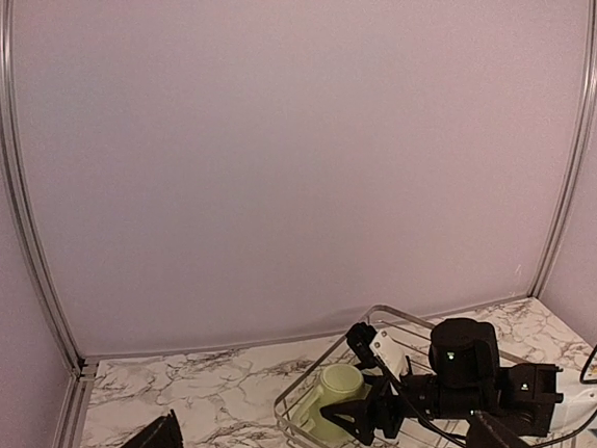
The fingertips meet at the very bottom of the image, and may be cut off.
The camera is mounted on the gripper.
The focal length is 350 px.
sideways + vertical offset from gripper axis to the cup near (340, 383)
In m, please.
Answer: 0.026m right, 0.250m down
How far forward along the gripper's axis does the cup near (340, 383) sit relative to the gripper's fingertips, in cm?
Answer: about 27.1cm
